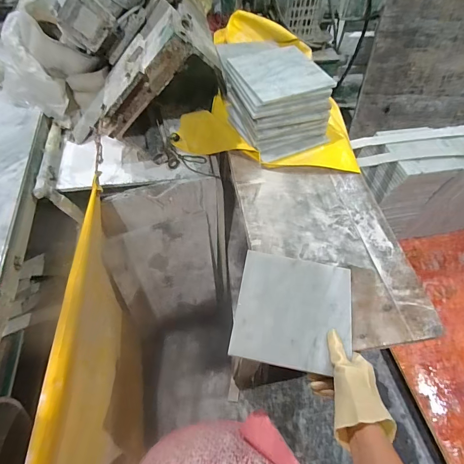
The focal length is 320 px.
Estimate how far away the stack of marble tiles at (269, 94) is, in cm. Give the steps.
Endpoints: (272, 42), (272, 162)
Actual span ≈ 30.7 cm
Span in pixels = 162 - 42 = 120 px
Distance from the camera = focal length × actual span / span in pixels = 320 × 30.7 / 120 = 81.9 cm
